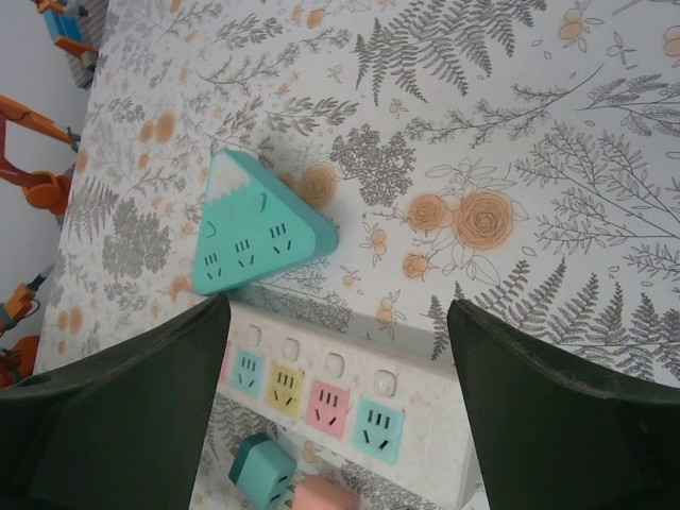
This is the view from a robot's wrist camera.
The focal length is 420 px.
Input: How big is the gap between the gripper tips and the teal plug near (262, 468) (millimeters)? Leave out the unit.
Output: 244
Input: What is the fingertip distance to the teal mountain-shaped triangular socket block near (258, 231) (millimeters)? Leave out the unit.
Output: 213
